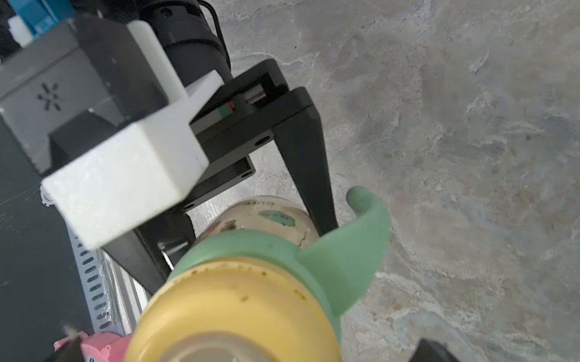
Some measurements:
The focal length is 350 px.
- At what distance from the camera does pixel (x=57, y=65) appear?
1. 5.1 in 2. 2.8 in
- 2.
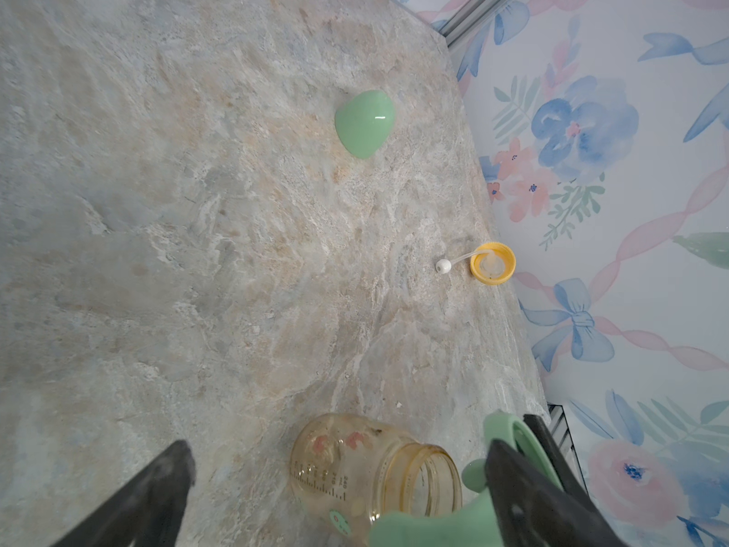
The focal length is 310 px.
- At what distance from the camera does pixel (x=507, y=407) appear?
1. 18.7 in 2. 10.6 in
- 1.
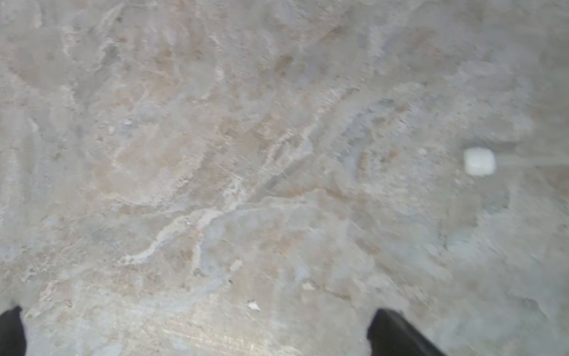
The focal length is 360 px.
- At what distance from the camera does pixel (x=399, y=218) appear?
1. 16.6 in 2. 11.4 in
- 2.
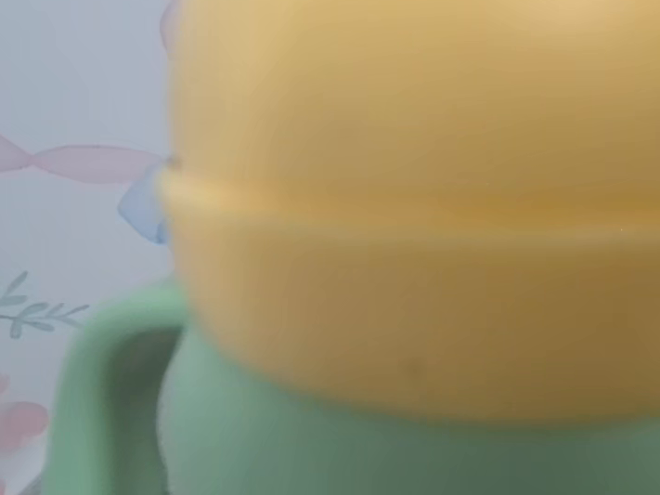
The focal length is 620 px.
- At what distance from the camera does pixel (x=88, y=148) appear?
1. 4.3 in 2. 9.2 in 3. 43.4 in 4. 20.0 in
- 4.
